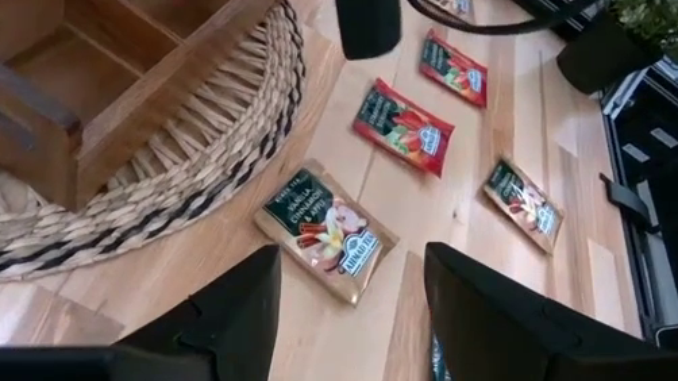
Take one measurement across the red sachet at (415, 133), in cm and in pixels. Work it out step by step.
Actual size ~ 7.4 cm
Edge pixels: (363, 103), (445, 150)
Apparent size = sqrt((445 - 363)**2 + (150 - 103)**2) = 95 px
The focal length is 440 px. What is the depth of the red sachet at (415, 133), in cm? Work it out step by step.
Depth = focal length * actual size / apparent size = 440 * 7.4 / 95 = 34.3 cm
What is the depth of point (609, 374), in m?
0.05
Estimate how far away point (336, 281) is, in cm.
24.6
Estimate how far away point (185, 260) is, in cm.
21.9
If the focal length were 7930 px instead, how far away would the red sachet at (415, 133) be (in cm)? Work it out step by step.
Depth = focal length * actual size / apparent size = 7930 * 7.4 / 95 = 617.7 cm
